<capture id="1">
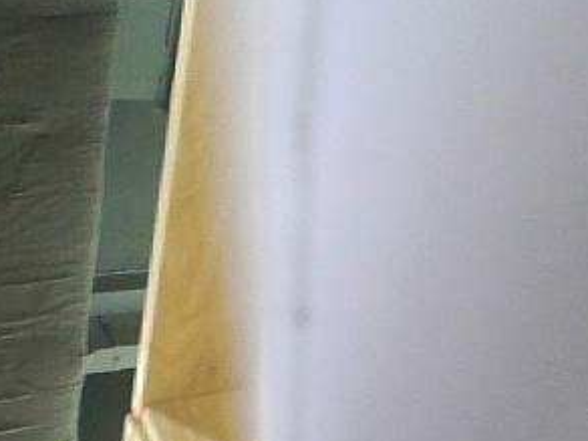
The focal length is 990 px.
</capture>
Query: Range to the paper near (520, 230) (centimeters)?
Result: 7.9
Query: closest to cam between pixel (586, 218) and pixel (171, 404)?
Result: pixel (586, 218)
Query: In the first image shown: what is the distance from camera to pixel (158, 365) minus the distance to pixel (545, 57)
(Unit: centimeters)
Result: 48.8
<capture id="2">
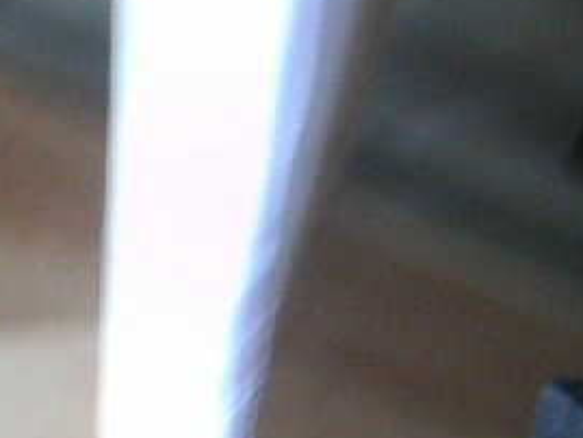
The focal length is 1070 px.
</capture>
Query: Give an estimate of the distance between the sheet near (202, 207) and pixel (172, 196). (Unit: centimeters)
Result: 0.7
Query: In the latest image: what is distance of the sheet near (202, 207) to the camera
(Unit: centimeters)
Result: 20.2
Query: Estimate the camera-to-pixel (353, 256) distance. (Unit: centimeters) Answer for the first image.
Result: 9.7
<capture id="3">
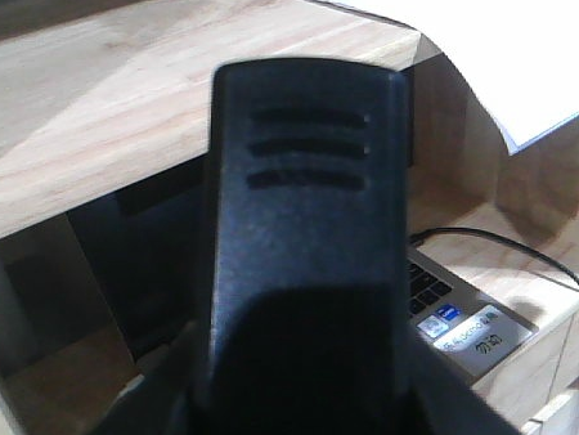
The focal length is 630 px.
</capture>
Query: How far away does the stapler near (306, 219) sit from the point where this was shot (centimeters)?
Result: 9.4
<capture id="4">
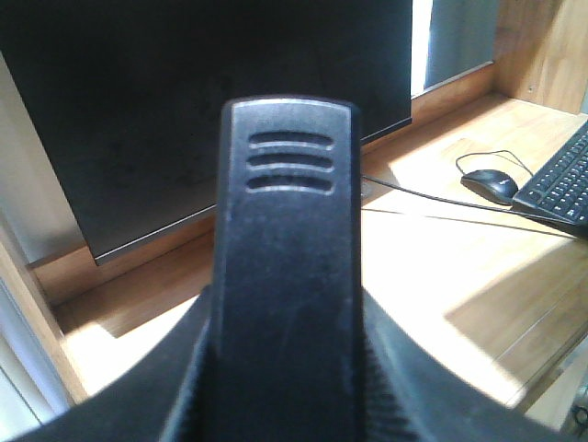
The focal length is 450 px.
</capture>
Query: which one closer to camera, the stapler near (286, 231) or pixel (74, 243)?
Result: stapler near (286, 231)
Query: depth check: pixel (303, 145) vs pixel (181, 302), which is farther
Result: pixel (181, 302)
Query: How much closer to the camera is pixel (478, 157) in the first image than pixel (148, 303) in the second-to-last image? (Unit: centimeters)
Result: 52.1
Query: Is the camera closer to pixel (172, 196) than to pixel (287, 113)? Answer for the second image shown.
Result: no
